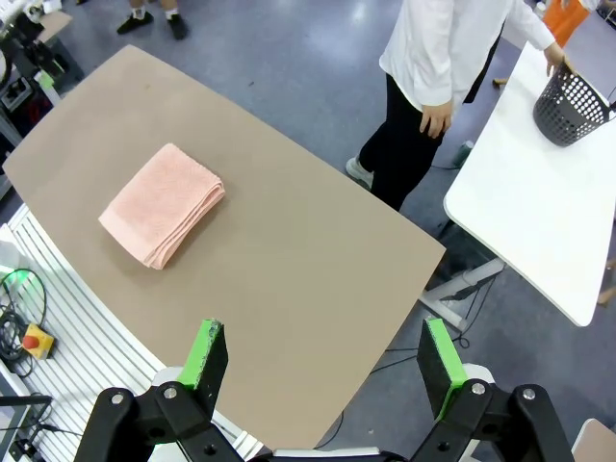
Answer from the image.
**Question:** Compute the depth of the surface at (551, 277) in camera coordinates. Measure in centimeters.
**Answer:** 80.5 centimeters

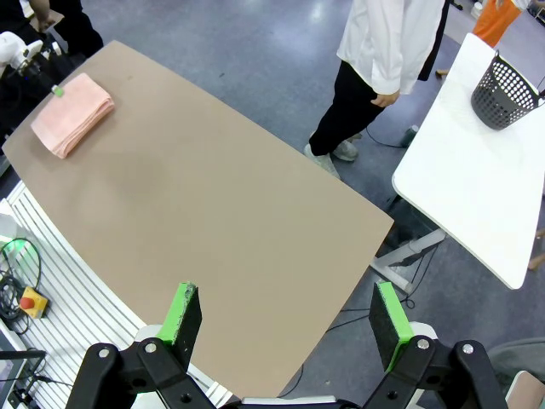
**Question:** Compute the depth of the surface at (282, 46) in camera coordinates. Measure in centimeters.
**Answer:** 216.9 centimeters

